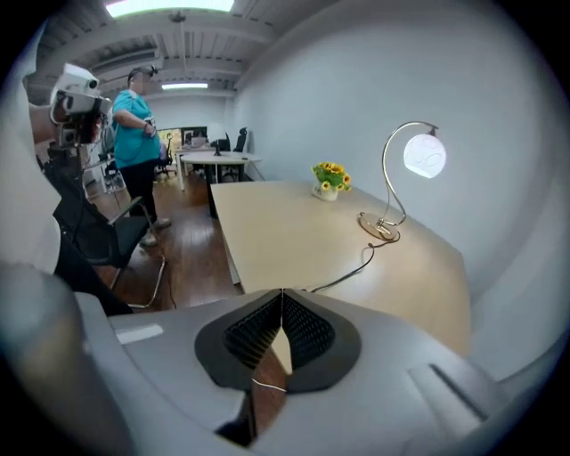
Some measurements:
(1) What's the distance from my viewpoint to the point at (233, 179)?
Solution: 2.743 meters.
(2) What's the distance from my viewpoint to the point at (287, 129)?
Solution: 1.469 meters.
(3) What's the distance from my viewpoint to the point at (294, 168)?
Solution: 1.523 meters.
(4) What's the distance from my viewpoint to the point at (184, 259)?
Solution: 0.983 meters.
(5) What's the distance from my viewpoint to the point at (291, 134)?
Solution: 1.425 meters.
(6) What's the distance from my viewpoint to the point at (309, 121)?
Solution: 1.153 meters.
